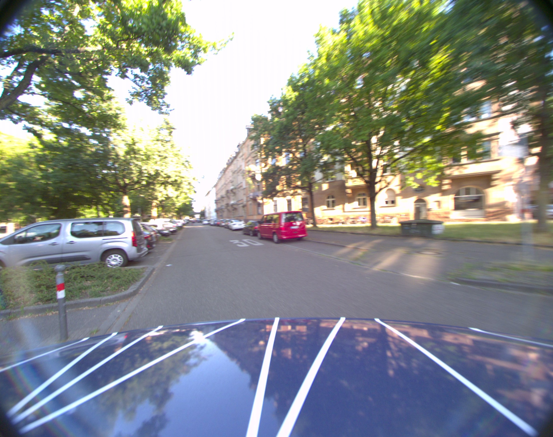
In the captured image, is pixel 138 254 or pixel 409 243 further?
pixel 409 243

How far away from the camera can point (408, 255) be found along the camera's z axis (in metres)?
6.89

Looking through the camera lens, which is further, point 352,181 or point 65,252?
point 352,181

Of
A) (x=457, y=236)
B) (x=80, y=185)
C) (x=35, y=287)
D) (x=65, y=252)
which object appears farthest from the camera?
(x=80, y=185)

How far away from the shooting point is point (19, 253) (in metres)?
5.61

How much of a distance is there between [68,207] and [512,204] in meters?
42.7

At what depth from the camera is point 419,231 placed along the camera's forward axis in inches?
373

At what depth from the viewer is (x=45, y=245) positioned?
19.1 feet

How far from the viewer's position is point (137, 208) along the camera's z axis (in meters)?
47.5

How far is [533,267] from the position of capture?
16.0ft

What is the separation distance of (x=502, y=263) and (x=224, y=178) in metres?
64.6

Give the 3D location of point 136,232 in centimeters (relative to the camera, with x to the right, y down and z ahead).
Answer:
(-534, 43, 734)

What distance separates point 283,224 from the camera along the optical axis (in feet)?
36.8

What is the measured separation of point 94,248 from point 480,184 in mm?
28243

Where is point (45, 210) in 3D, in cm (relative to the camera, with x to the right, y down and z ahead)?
(-1908, -84, 1595)

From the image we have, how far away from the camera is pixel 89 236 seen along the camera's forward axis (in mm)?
6261

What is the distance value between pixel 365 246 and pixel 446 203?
55.5 feet

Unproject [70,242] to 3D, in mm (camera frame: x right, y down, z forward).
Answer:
(-6477, 680, 6072)

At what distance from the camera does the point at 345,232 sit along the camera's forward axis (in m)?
14.3

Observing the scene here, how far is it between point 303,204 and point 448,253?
22.4 metres

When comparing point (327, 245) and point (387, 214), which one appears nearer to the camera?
point (327, 245)

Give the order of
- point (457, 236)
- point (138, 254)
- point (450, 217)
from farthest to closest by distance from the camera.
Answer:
point (450, 217), point (457, 236), point (138, 254)

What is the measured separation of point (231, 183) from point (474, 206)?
48182mm
